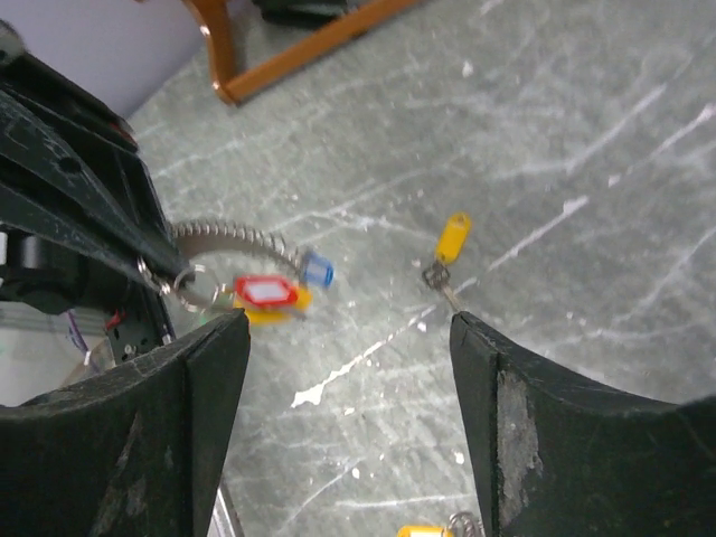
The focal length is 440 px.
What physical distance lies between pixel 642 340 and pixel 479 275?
13.2cm

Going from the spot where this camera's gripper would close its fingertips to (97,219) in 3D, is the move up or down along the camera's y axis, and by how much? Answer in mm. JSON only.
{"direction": "up", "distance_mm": 39}

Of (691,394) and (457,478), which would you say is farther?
(457,478)

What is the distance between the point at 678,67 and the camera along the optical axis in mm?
360

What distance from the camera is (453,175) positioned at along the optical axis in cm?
41.9

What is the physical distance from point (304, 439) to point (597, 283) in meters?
0.293

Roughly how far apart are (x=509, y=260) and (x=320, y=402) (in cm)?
21.8

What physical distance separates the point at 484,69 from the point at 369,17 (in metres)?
0.147

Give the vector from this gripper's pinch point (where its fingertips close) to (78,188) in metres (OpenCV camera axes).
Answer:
(-0.127, -0.052, 0.048)

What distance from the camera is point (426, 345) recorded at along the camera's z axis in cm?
39.0

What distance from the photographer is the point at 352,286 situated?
0.434 metres

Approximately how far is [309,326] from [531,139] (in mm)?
275

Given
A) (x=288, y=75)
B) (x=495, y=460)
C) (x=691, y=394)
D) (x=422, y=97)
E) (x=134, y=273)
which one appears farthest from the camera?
(x=288, y=75)

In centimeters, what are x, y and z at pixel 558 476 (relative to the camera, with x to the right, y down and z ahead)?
(3.1, 3.4, 7.0)

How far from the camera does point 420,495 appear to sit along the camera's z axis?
1.190 ft

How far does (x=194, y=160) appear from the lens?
1.879ft

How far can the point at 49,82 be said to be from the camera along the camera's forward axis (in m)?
0.198

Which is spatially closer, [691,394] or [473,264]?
[691,394]

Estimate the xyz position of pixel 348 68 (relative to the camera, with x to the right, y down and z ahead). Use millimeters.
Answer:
(-20, -225, 503)

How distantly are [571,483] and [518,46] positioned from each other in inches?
17.62

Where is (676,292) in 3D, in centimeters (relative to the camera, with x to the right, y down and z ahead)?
(23.1, 2.0, 32.4)

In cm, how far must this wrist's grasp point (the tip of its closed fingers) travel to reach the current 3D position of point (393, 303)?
26.5

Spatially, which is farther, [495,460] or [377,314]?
[377,314]

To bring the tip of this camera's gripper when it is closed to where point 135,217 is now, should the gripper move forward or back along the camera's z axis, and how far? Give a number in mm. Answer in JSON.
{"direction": "forward", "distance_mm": 75}

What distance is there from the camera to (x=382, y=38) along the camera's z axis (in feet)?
1.619

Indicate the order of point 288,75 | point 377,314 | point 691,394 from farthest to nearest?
point 288,75
point 377,314
point 691,394

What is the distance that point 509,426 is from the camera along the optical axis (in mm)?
91
